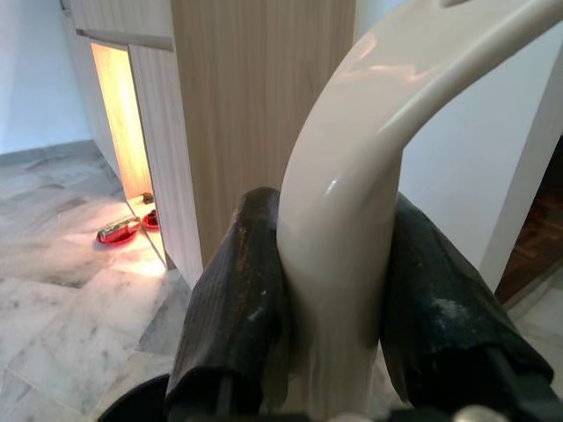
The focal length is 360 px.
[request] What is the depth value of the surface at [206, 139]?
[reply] 741 millimeters
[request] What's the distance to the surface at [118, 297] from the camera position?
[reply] 1128 millimeters
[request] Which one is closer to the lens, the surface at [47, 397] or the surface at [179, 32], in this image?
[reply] the surface at [179, 32]
